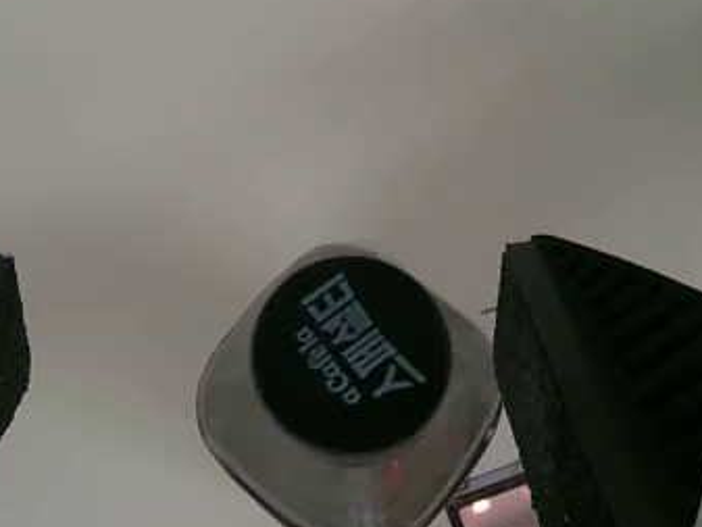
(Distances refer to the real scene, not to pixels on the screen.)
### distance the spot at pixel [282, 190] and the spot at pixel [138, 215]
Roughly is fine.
Just about 6 cm.

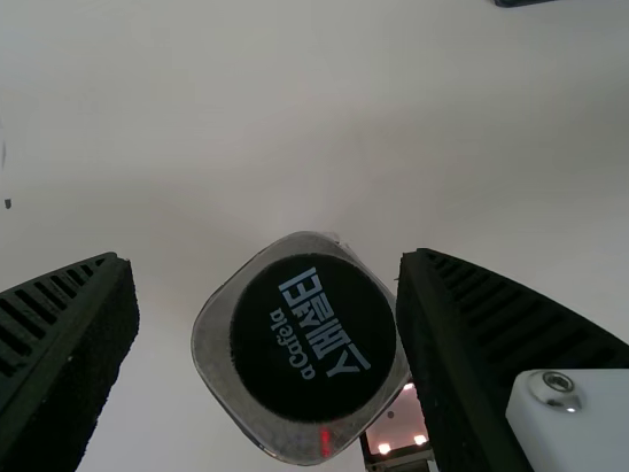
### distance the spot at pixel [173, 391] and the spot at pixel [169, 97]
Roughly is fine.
Just about 19 cm.

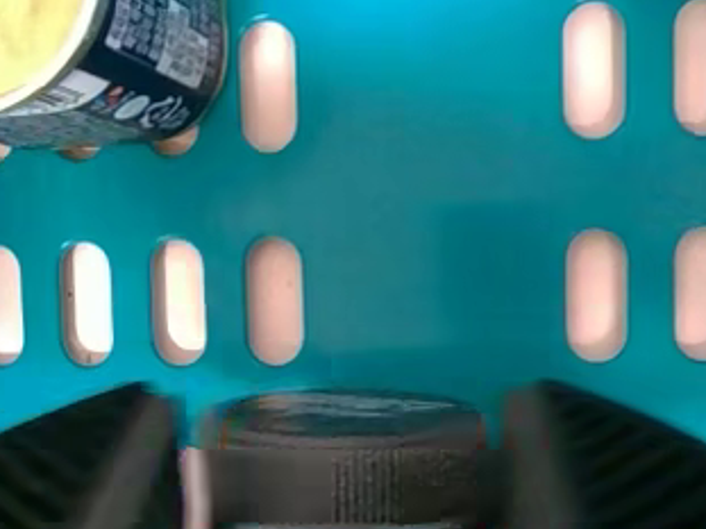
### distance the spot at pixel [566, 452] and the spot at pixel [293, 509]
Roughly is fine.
Just about 3 cm.

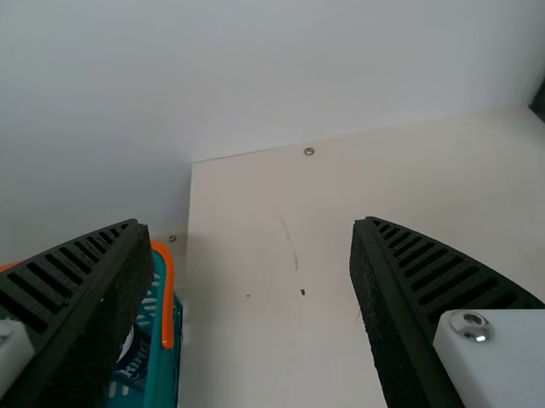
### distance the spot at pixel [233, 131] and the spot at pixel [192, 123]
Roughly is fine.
Just about 6 cm.

